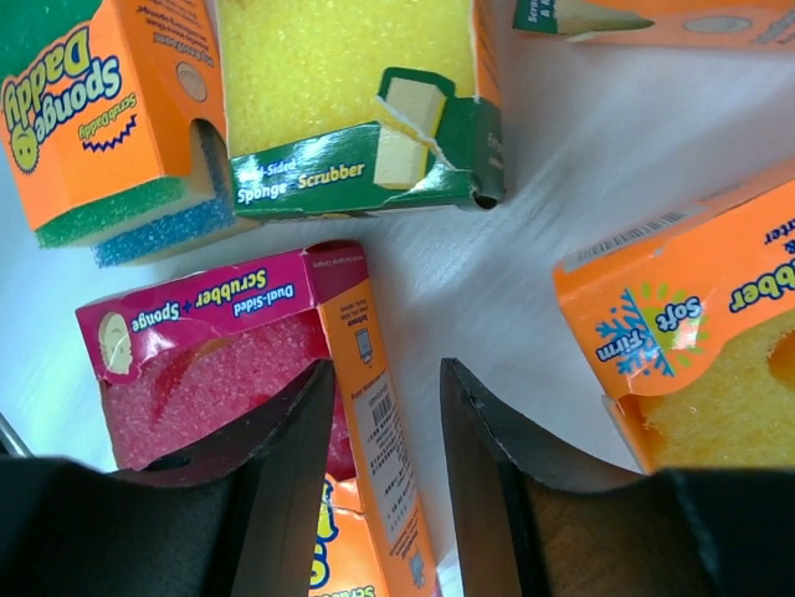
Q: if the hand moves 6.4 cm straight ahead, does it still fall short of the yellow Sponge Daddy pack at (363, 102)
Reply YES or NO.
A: NO
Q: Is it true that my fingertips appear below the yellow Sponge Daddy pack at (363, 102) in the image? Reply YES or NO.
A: YES
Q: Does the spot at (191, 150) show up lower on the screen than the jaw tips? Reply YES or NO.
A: NO
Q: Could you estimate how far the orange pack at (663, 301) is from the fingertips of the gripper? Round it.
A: 8 cm
